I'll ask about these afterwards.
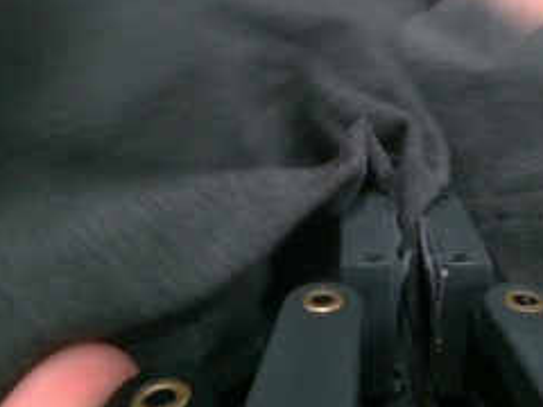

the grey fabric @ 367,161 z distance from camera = 113 mm
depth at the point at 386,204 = 106 mm
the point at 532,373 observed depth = 56 mm
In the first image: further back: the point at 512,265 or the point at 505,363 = the point at 512,265
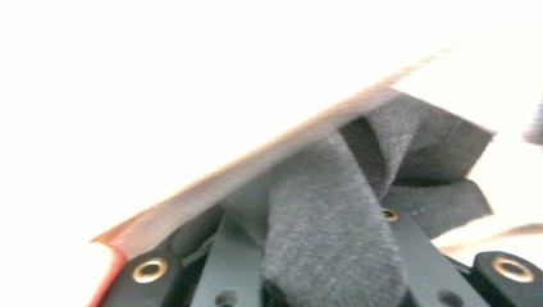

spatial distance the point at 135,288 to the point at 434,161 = 125 mm
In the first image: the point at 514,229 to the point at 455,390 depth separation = 37 mm
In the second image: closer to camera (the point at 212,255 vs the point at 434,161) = the point at 212,255
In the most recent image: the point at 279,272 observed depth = 61 mm
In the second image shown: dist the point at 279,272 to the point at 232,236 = 19 mm
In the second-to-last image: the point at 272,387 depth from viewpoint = 58 mm
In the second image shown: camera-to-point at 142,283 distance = 63 mm
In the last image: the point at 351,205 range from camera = 69 mm
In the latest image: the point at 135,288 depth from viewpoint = 62 mm
